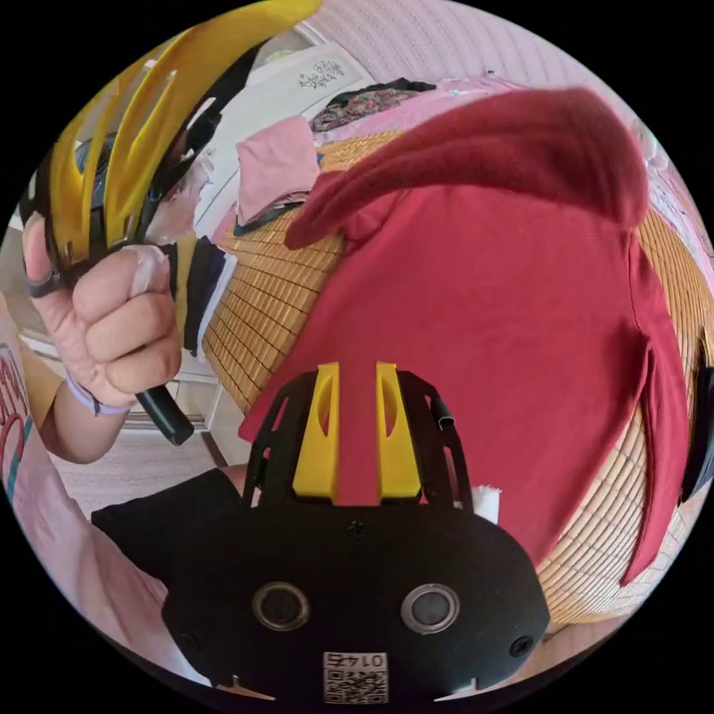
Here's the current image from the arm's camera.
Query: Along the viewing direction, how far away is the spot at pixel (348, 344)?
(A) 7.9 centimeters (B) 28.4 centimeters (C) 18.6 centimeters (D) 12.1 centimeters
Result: B
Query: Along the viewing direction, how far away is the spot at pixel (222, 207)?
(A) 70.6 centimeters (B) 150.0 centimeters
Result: A
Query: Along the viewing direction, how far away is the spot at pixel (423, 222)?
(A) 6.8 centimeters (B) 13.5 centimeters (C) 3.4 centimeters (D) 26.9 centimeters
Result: D
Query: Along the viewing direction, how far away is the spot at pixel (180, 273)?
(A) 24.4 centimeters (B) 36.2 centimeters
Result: B
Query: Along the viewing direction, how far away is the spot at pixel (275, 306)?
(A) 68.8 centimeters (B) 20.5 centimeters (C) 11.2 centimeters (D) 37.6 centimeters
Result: D
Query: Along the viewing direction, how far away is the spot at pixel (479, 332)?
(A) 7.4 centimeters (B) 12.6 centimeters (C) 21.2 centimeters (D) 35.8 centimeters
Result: C
